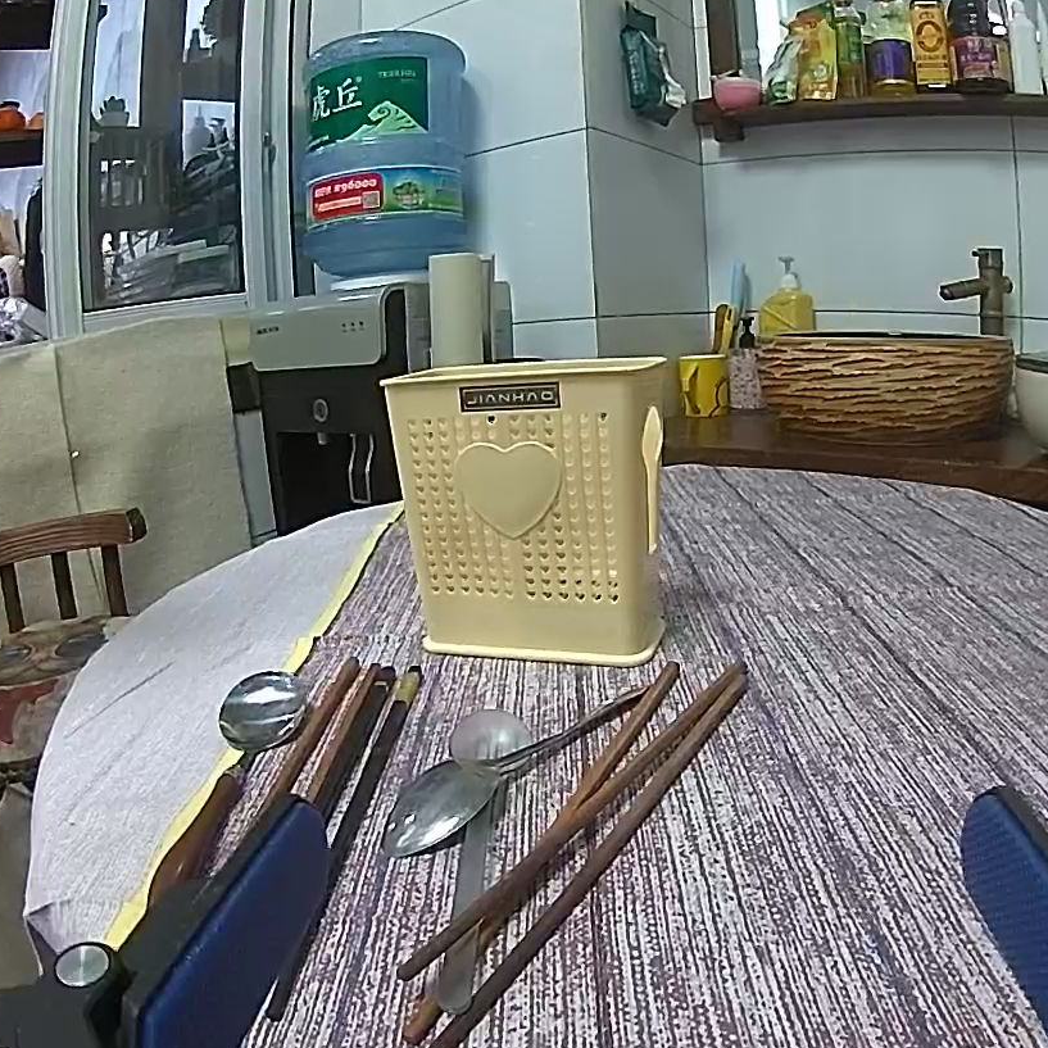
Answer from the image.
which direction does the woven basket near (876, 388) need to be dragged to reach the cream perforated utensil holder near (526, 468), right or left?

left

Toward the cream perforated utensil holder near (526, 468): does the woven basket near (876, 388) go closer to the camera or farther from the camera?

closer

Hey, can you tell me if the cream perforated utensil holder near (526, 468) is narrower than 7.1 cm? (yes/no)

no

